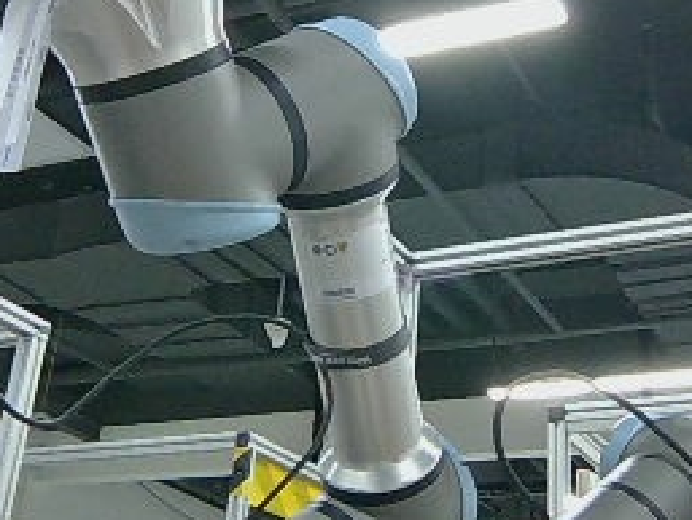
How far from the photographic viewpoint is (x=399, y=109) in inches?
39.44

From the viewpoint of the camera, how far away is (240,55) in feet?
3.089

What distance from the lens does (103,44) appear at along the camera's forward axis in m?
0.850

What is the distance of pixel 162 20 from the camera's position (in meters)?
0.852

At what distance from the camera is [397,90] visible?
0.996m

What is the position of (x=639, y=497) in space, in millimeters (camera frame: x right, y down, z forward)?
(186, 150, 793)

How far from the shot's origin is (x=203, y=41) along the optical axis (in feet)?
2.896

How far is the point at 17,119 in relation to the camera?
78.7 centimetres

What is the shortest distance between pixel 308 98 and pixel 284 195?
0.272 ft

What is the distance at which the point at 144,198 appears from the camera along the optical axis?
88.7cm

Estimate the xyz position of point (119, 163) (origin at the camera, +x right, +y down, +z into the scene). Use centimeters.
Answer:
(-15.9, -6.9, 88.6)

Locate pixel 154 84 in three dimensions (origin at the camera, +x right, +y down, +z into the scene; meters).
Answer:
(-0.132, -0.121, 0.864)

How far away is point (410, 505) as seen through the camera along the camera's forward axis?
1060 millimetres
